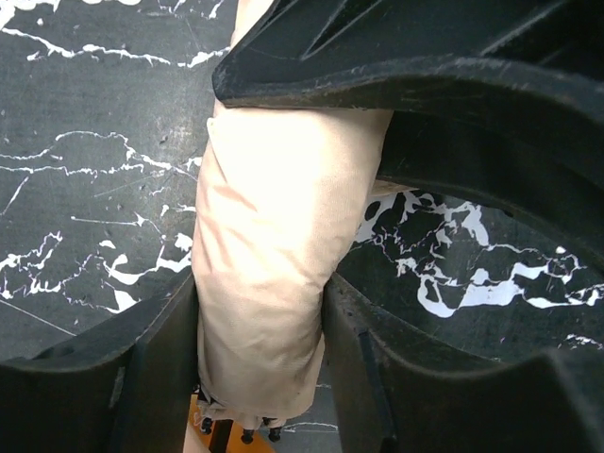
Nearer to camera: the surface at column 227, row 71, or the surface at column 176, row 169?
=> surface at column 227, row 71
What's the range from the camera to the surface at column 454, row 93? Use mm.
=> 77
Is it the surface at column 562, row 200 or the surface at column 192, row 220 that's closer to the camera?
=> surface at column 562, row 200
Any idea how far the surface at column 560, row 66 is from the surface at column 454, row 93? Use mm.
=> 17
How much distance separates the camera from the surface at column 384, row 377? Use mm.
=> 71
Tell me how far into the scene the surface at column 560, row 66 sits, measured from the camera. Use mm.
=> 74
